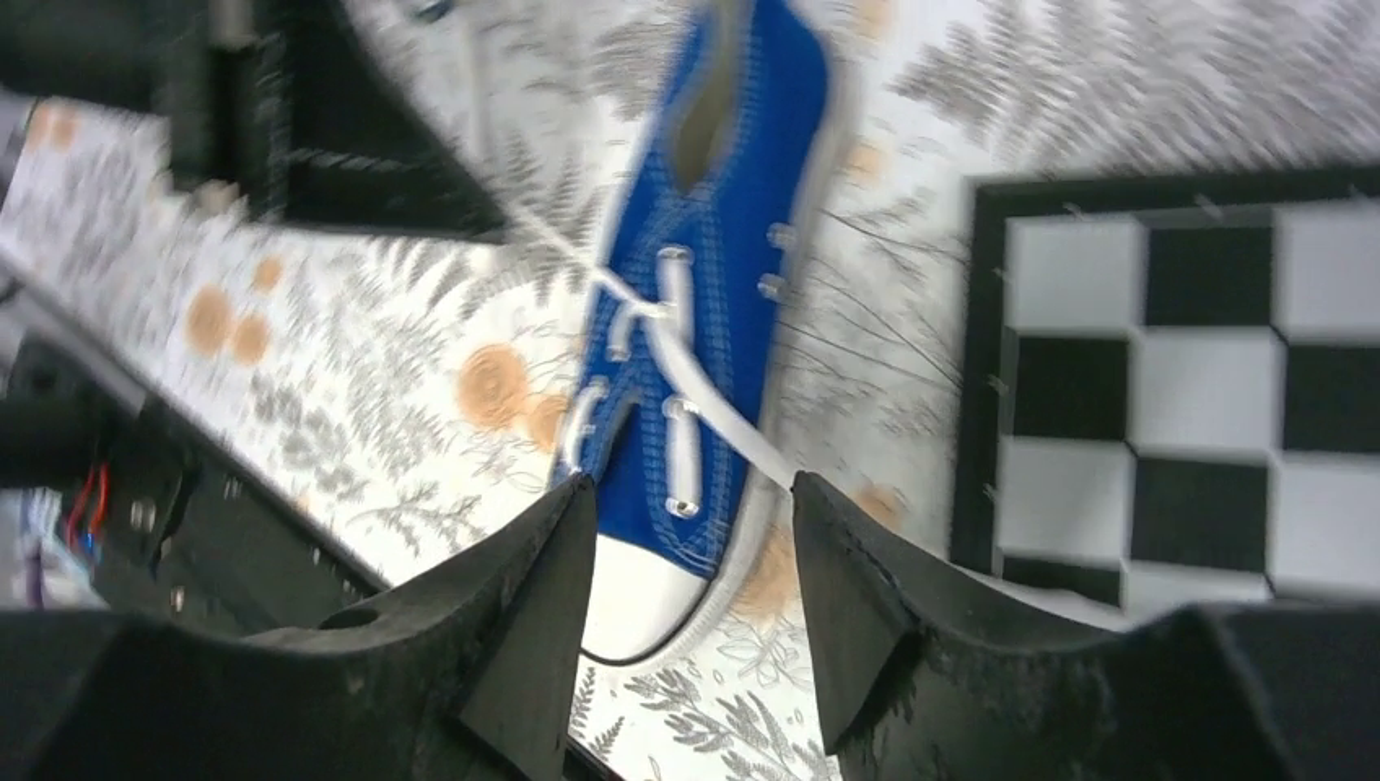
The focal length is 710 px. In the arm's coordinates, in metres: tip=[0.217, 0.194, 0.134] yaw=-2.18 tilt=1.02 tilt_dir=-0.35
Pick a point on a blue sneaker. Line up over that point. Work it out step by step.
Blue sneaker: at (739, 158)
Spot straight below the gripper: (829, 475)
Error right in the image: about -0.014 m
Error up in the image: about 0.102 m
Image right, in the arm's axes = (cos(yaw), sin(yaw)) = (cos(-2.18), sin(-2.18)) = (-0.572, -0.820)
Image up, in the arm's axes = (-sin(yaw), cos(yaw)) = (0.820, -0.572)
Move = error right * image right + error up * image up = -0.014 * (-0.572, -0.820) + 0.102 * (0.820, -0.572) = (0.092, -0.047) m
New position = tip + move = (0.217, 0.194) + (0.092, -0.047) = (0.309, 0.147) m
Length of the move = sqrt(0.092^2 + (-0.047)^2) = 0.103 m
Lined up to begin with (within 0.02 m)? 0.103 >= 0.02, so no
